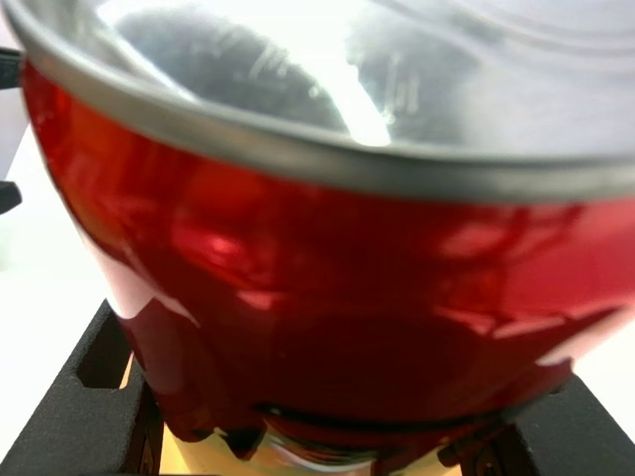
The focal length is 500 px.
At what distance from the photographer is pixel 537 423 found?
7.2 cm

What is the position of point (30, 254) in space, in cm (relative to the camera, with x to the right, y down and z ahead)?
(-18.8, 1.1, 30.8)

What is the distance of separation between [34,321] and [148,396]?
0.802 feet

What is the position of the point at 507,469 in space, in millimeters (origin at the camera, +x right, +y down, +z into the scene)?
(26, 32, 71)

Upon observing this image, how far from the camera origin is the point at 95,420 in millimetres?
66

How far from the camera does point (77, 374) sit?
74 millimetres

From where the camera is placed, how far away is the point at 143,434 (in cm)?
7.0

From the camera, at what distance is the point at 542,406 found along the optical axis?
0.247 ft

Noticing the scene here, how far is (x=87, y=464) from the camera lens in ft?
0.196

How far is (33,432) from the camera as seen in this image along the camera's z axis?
0.205 ft

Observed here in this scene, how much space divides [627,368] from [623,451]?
0.253 m

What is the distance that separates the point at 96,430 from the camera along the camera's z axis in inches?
2.55

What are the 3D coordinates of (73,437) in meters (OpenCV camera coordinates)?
(-0.033, 0.027, 0.063)

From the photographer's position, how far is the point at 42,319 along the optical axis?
0.276m
